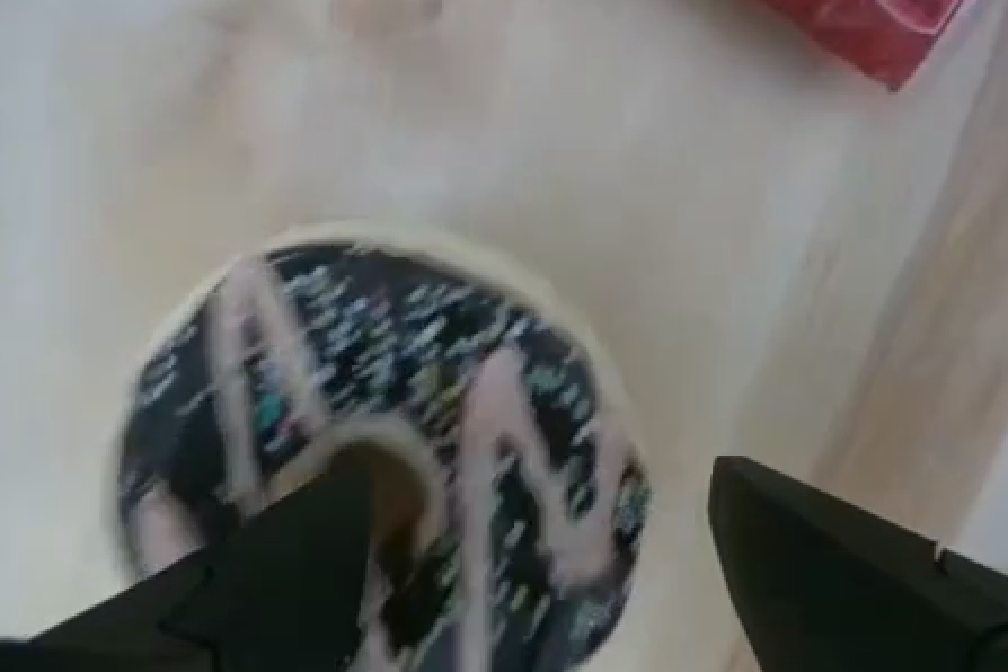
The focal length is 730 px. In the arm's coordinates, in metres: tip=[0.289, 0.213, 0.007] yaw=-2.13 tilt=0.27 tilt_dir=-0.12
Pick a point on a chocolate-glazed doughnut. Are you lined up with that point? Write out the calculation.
Chocolate-glazed doughnut: at (366, 481)
Where the gripper would land: (550, 490)
Error right in the image ≈ -0.023 m
Error up in the image ≈ 0.005 m
Image right, in the arm's axes = (cos(yaw), sin(yaw)) = (cos(-2.13), sin(-2.13)) = (-0.531, -0.848)
Image up, in the arm's axes = (-sin(yaw), cos(yaw)) = (0.848, -0.531)
Move = error right * image right + error up * image up = -0.023 * (-0.531, -0.848) + 0.005 * (0.848, -0.531) = (0.016, 0.017) m
New position = tip + move = (0.289, 0.213) + (0.016, 0.017) = (0.305, 0.230) m
Length of the move = sqrt(0.016^2 + 0.017^2) = 0.023 m
Lined up (within 0.02 m)? 0.023 >= 0.02, so no
